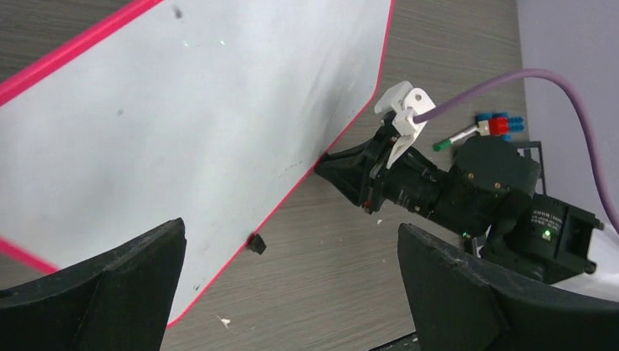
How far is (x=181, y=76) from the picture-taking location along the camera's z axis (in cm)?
21.2

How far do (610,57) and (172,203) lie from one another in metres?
0.923

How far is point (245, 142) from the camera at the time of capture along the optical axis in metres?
0.307

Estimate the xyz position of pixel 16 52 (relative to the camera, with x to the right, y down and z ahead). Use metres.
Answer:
(-0.278, -0.117, 0.331)

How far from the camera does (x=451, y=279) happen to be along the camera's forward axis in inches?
3.85

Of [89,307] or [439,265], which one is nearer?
[89,307]

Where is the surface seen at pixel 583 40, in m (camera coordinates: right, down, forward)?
(0.593, -0.292, 0.805)

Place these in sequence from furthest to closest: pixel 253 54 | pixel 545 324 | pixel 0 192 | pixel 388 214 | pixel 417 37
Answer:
pixel 417 37 > pixel 388 214 > pixel 253 54 > pixel 0 192 > pixel 545 324

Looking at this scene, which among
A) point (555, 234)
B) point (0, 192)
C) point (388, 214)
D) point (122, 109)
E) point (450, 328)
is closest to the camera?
point (450, 328)

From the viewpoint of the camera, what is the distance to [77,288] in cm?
7.4

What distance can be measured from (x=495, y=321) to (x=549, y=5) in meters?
1.022

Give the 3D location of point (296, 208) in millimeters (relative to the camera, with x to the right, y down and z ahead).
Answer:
(-18, 45, 493)

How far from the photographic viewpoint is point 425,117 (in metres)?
0.353

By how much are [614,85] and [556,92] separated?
0.332ft

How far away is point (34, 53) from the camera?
1.109 feet

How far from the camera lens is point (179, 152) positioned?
0.243 metres

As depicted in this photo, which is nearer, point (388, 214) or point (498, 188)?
point (498, 188)

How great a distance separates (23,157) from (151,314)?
0.355 feet

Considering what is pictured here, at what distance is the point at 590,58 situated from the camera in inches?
31.42

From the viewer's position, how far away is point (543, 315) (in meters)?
0.062

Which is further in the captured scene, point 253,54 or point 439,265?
point 253,54

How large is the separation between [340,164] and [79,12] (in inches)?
12.90

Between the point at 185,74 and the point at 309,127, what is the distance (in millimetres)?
218
